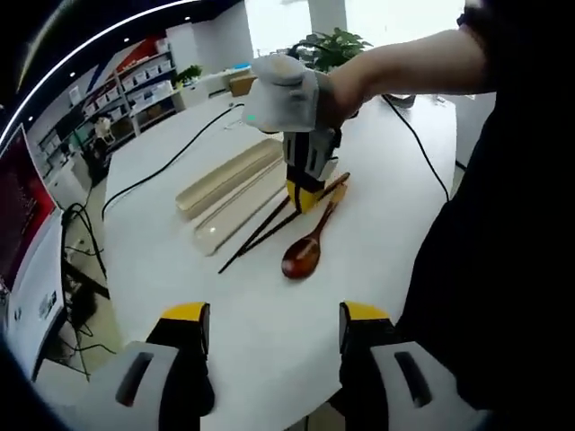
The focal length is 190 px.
[request] Please tell me the depth of the spot at pixel <310, 224> as seen from the camera. Use inches. Answer in JSON.
[reply] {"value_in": 10.3}
[request] Find the depth of the spot at pixel <337, 178>. Use inches. Answer in JSON.
[reply] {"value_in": 12.6}
[request] What depth would a depth sensor at the camera report for the spot at pixel <239, 119>? Use inches. Answer in JSON.
[reply] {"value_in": 22.3}
[request] If you measured from the camera, would the spot at pixel <259, 111> or the spot at pixel <244, 233> be closer? Answer in JSON.
[reply] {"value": "spot at pixel <259, 111>"}
